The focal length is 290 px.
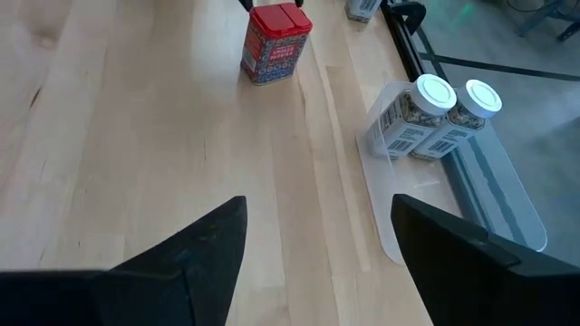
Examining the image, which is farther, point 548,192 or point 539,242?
point 548,192

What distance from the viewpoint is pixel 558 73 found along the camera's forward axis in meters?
2.469

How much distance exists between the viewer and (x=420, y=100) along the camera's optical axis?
0.942ft

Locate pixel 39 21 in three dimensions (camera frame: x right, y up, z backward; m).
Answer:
(-0.284, 0.163, -0.333)

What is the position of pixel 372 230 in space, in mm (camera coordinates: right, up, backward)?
(91, -72, -325)

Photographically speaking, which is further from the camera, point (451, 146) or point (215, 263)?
point (451, 146)

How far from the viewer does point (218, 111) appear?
1.123 ft

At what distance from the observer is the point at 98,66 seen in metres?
0.326

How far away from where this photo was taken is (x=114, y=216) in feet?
0.854

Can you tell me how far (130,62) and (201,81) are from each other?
83mm

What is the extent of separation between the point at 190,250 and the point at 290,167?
0.881 ft

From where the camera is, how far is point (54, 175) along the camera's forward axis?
26.3 centimetres

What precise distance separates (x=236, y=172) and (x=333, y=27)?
31.3 cm

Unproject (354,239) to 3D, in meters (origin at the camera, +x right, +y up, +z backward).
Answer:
(0.070, -0.080, -0.314)

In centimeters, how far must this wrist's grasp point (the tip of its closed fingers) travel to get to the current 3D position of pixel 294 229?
19.8

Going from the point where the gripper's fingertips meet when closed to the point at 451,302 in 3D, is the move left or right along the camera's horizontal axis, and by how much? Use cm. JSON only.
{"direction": "right", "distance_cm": 3.1}

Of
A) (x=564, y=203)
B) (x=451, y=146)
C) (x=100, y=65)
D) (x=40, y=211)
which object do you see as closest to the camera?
(x=40, y=211)

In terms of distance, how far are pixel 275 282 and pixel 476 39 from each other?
2.826m

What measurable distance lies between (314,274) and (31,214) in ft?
0.824

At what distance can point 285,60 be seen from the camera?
0.359 m

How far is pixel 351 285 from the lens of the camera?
0.953 feet

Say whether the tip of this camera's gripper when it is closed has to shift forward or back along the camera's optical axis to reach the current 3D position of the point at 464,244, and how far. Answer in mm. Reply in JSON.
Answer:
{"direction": "back", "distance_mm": 41}

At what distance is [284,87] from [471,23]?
111.60 inches

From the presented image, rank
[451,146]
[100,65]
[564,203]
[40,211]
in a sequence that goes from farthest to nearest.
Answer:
[564,203], [451,146], [100,65], [40,211]

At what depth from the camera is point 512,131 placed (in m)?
1.918

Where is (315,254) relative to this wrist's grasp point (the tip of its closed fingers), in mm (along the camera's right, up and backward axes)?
(16, -72, -186)

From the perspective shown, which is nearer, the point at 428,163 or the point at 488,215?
the point at 488,215
